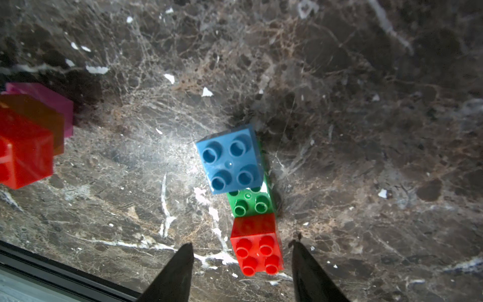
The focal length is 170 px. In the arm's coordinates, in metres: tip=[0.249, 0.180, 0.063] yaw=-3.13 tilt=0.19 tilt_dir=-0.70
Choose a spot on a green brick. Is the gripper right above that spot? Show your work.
Green brick: at (251, 204)
Going straight down, the gripper lands at: (246, 213)
Offset right in the picture ~ 0.003 m
Offset up in the picture ~ 0.005 m
Picture right, in the arm's axes = (cos(yaw), sin(yaw)) = (cos(-3.13), sin(-3.13)) = (-1.000, -0.012)
Picture up, in the arm's axes = (-sin(yaw), cos(yaw)) = (0.012, -1.000)
Move = offset right * picture right + offset up * picture up = 0.003 * (-1.000, -0.012) + 0.005 * (0.012, -1.000) = (-0.003, -0.005) m
Target = tip + move = (0.249, 0.180) + (-0.003, -0.005) = (0.246, 0.175) m
Length of the move = sqrt((-0.003)**2 + (-0.005)**2) = 0.006 m
Lined up (within 0.02 m)? 0.006 < 0.02, so yes
